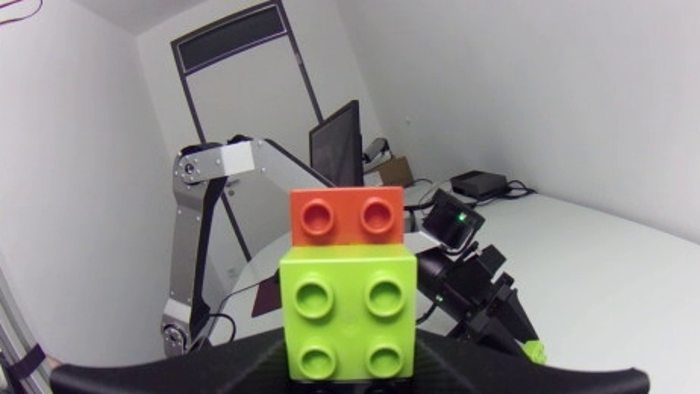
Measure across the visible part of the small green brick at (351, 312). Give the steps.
True span ≈ 3.3 cm
Opposite edges: (283, 314), (413, 311)
Apparent span = √((413 - 283)² + (314 - 311)²) = 130 px
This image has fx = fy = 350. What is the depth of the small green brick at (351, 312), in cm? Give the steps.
Distance from the camera = focal length · true span / apparent span = 350 · 3.3 / 130 = 8.9 cm
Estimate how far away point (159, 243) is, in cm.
203.1
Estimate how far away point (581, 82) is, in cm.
59.3
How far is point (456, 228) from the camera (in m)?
0.423
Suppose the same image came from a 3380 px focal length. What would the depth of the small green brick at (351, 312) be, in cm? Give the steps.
Distance from the camera = focal length · true span / apparent span = 3380 · 3.3 / 130 = 85.8 cm
